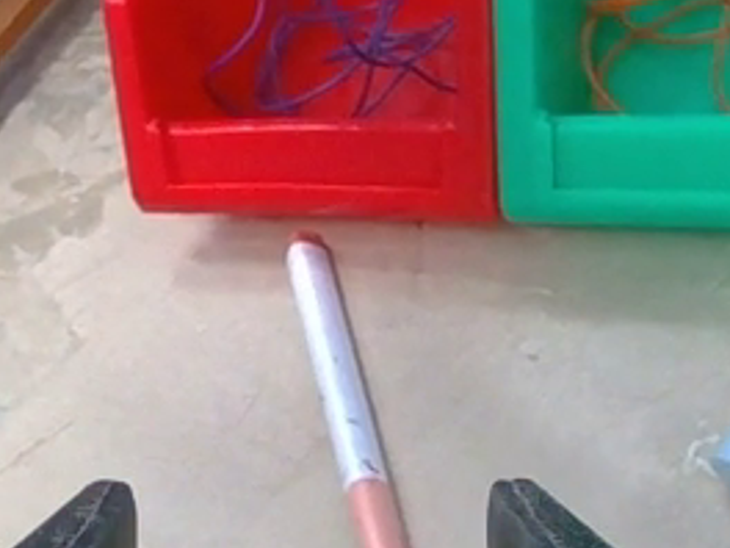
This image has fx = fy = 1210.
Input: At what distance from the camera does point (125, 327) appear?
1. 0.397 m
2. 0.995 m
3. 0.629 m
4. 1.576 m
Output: 1
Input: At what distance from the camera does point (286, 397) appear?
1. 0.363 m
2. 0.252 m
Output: 1
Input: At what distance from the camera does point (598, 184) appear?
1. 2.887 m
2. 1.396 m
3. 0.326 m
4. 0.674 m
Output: 3
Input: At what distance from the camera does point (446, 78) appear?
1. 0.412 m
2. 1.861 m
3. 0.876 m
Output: 1
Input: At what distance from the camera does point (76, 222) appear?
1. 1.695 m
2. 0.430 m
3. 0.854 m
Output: 2
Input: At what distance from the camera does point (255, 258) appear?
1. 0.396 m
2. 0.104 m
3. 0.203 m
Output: 1
